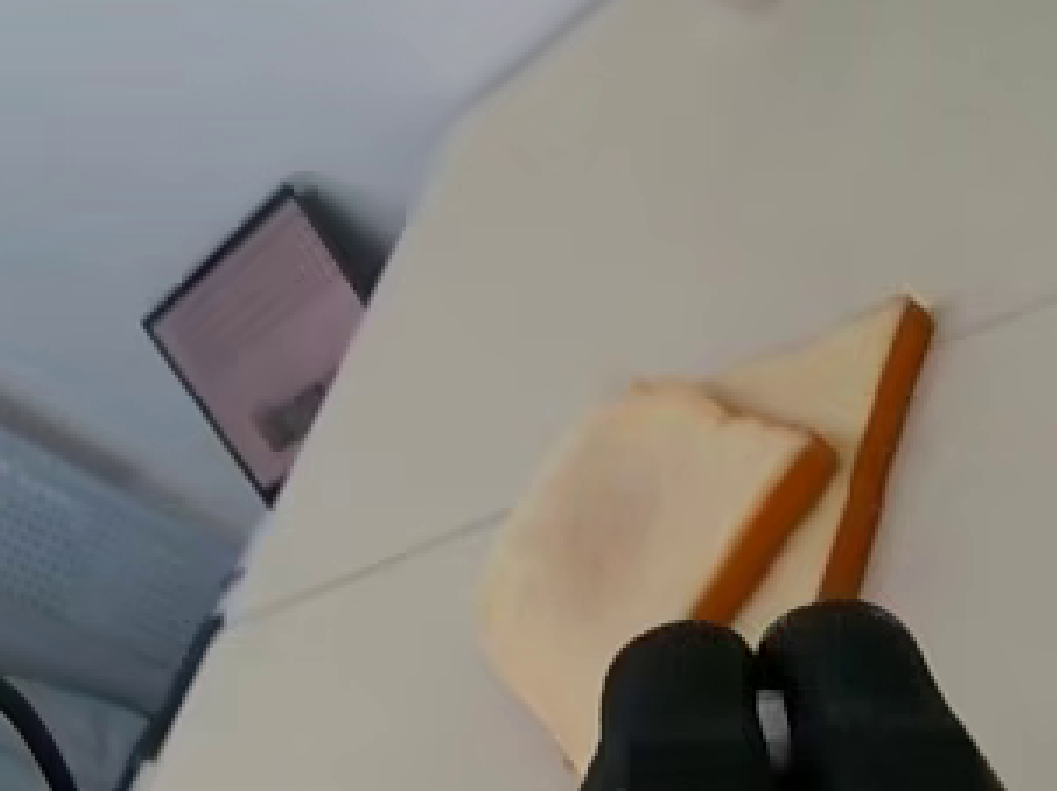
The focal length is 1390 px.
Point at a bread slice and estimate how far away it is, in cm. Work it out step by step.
Pixel: (649, 526)
Opposite edges: (523, 695), (733, 415)
Span in the image = √((733 - 523)² + (695 - 415)²) = 350 px
Physical span ≈ 10.1 cm
Depth = focal length × physical span / span in the image = 1390 × 10.1 / 350 = 40.1 cm
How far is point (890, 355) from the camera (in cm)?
36.4
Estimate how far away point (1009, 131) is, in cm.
39.6
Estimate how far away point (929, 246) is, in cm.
39.9
